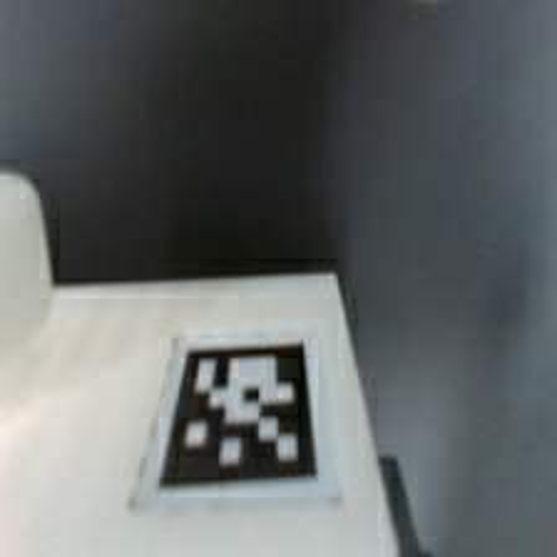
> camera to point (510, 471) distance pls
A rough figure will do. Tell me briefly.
11 centimetres.
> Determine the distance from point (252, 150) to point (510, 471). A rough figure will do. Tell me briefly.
8 centimetres
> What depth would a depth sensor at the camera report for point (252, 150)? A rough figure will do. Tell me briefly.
Roughly 9 centimetres.
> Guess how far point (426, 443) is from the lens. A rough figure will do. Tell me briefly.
Roughly 10 centimetres from the viewpoint.
